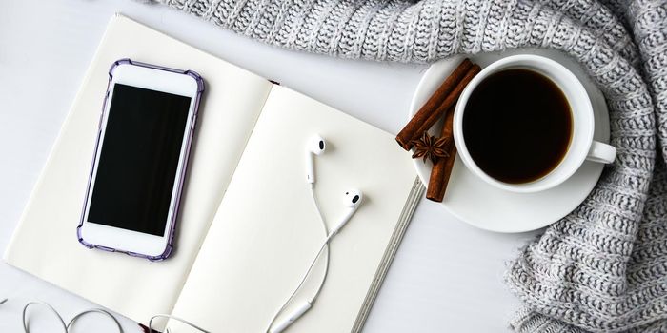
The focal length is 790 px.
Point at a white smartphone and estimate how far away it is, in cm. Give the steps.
Pixel: (140, 160)
Opposite edges: (121, 251), (159, 67)
Apparent size = √((159 - 121)² + (251 - 67)²) = 188 px
True size ≈ 14.2 cm
Depth = focal length × true size / apparent size = 790 × 14.2 / 188 = 59.7 cm
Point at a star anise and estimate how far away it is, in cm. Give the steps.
Pixel: (431, 147)
Opposite edges: (414, 147), (448, 146)
Apparent size = √((448 - 414)² + (147 - 146)²) = 34 px
True size ≈ 2.3 cm
Depth = focal length × true size / apparent size = 790 × 2.3 / 34 = 53.4 cm
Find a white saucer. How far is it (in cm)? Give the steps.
Pixel: (499, 201)
Opposite edges: (450, 58), (547, 224)
Apparent size = √((547 - 450)² + (224 - 58)²) = 192 px
True size ≈ 13.7 cm
Depth = focal length × true size / apparent size = 790 × 13.7 / 192 = 56.4 cm
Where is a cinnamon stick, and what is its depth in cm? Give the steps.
Pixel: (442, 164)
Opposite edges: (434, 201), (453, 107)
Apparent size = √((453 - 434)² + (201 - 107)²) = 96 px
True size ≈ 6.7 cm
Depth = focal length × true size / apparent size = 790 × 6.7 / 96 = 55.1 cm
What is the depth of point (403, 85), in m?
0.596
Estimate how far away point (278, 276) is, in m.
0.593
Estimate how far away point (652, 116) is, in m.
0.545
